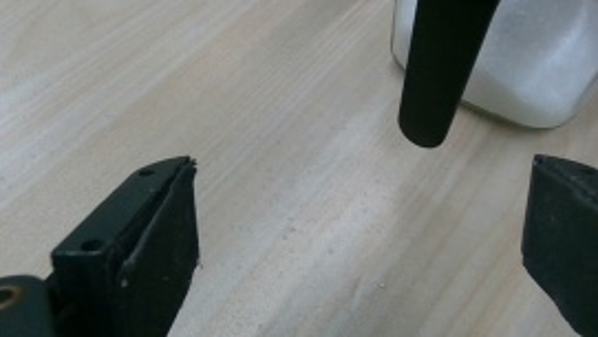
(1) Between the point at x=102, y=157 and the point at x=69, y=56, which is at greater depth?
Solution: The point at x=69, y=56.
(2) How far is the point at x=270, y=313 from where the picture was taken? I need it in mm.
Solution: 142 millimetres.
(3) In this picture, how far from the camera is the point at x=272, y=80? I need it in mm.
Solution: 190 millimetres.
(4) how far away is the point at x=69, y=56 from the point at x=270, y=313
I need it in mm.
Solution: 143 millimetres.
(5) Is it the point at x=429, y=155 or the point at x=554, y=234 that's farther from the camera?
Solution: The point at x=429, y=155.
(6) What's the z-distance of the point at x=490, y=181 from the camera? I need it in mm.
Solution: 158 millimetres.
(7) Report the point-to-point distance between the point at x=490, y=181 and the point at x=429, y=155. I need it in mm.
Solution: 22 millimetres.
(8) How far off is the point at x=102, y=157 from the point at x=272, y=80? I need it in mm.
Solution: 69 millimetres.
